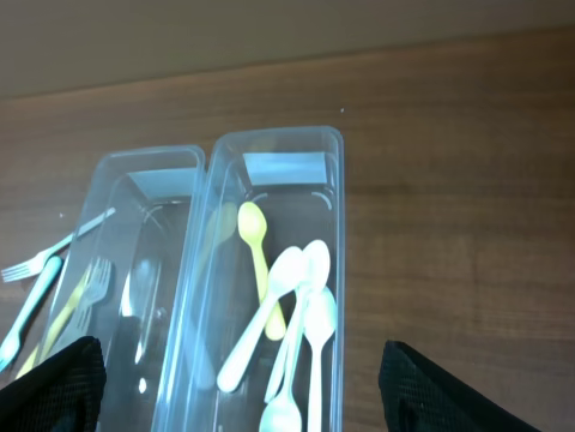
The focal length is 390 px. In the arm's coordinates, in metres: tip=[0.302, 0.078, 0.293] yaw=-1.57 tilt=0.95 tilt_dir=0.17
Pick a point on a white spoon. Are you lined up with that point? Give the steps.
White spoon: at (288, 269)
Where the gripper would land, going straight down: (318, 411)
Offset right in the image ≈ -0.019 m
Offset up in the image ≈ 0.131 m
Image right, in the arm's axes = (cos(yaw), sin(yaw)) = (cos(-1.57), sin(-1.57)) = (0.001, -1.000)
Image up, in the arm's axes = (-sin(yaw), cos(yaw)) = (1.000, 0.001)
Move = offset right * image right + offset up * image up = -0.019 * (0.001, -1.000) + 0.131 * (1.000, 0.001) = (0.131, 0.019) m
Goal = tip + move = (0.302, 0.078) + (0.131, 0.019) = (0.433, 0.097) m
Distance to move = sqrt(0.131^2 + 0.019^2) = 0.132 m
Lined up (within 0.02 m)? 0.132 >= 0.02, so no
